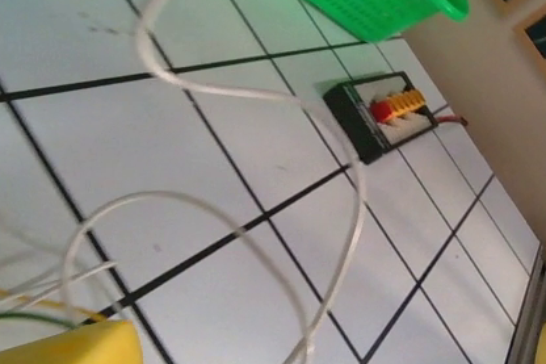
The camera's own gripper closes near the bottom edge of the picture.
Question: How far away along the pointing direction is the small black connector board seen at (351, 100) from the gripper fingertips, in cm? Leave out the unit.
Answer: 31.7

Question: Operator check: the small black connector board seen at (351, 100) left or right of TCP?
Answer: right

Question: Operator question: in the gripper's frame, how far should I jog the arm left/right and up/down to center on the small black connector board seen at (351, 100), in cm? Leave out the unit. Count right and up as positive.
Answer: [1.4, -6.8]

